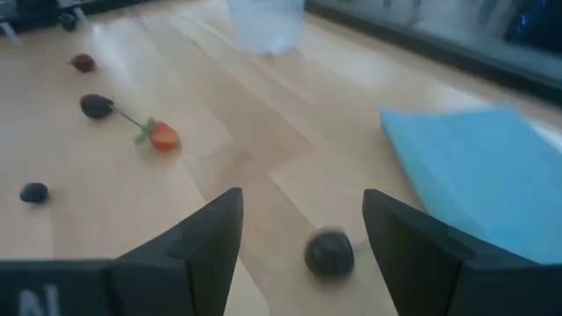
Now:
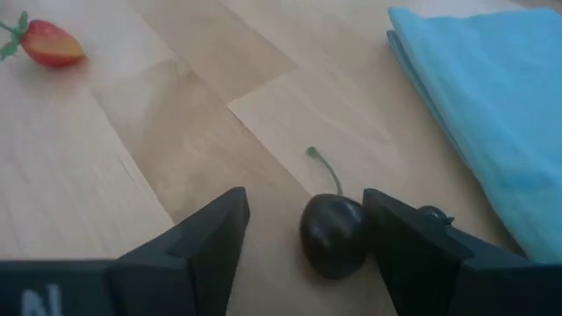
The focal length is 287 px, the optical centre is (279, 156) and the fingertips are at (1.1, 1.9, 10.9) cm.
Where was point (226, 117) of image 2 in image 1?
[268, 182]
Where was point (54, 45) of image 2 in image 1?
[166, 137]
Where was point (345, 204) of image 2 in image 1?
[341, 238]
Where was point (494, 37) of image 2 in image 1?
[458, 129]
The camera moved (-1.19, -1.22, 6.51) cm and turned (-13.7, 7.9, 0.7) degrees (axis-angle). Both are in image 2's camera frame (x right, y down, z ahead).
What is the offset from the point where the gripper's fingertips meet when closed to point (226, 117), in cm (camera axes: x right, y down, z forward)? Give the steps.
In image 1: (268, 182)
Lens distortion: small
With the camera's turn undone = (268, 182) rotated by (13.7, -7.9, -0.7) degrees = (227, 113)
Shift in y = 113 - 117 = -4 px, too small to triangulate
Depth by eye: about 13.0 cm
Right of the camera = (x - centre x) * depth / focal length = (226 - 279) * 13.0 / 287 = -2.4 cm
Down from the camera = (y - centre y) * depth / focal length = (117 - 156) * 13.0 / 287 = -1.8 cm
From the fingertips = (right, down, depth) - fingertips = (-2.4, -1.8, 13.0) - (1.1, 1.9, 10.9) = (-3.5, -3.7, 2.1) cm
Between the fingers? no
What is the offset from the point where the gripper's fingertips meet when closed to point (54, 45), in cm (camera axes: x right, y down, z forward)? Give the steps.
In image 1: (166, 137)
Lens distortion: small
With the camera's turn undone = (166, 137) rotated by (13.7, -7.9, -0.7) degrees = (110, 63)
Shift in x = 110 - 54 = 56 px
Pixels from centre = 110 - 279 = -169 px
Depth = (focal length * move right - pixels from centre * move ahead) / shift = (287 * (-1.19) - (-169) * 6.51) / 56 = (-341.53 - (-1100.19)) / 56 = 758.66 / 56 = 13.5 cm
Right of the camera = (x - centre x) * depth / focal length = (54 - 279) * 13.5 / 287 = -10.6 cm
Down from the camera = (y - centre y) * depth / focal length = (45 - 156) * 13.5 / 287 = -5.2 cm
From the fingertips = (right, down, depth) - fingertips = (-10.6, -5.2, 13.5) - (1.1, 1.9, 10.9) = (-11.7, -7.1, 2.6) cm
Between the fingers? no
